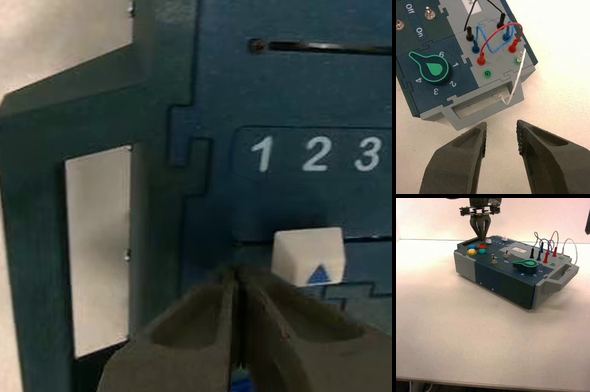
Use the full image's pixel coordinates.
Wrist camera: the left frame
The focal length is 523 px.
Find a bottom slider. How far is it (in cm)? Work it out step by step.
Pixel: (309, 258)
Opposite edges: (272, 259), (346, 255)
Size in pixels = sqrt((346 - 272)**2 + (259 - 255)**2) = 74 px
Physical size ~ 2.0 cm
Distance = focal length * physical size / size in pixels = 523 * 2.0 / 74 = 14.1 cm
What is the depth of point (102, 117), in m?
0.12
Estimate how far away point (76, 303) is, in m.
0.25
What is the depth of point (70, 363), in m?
0.16
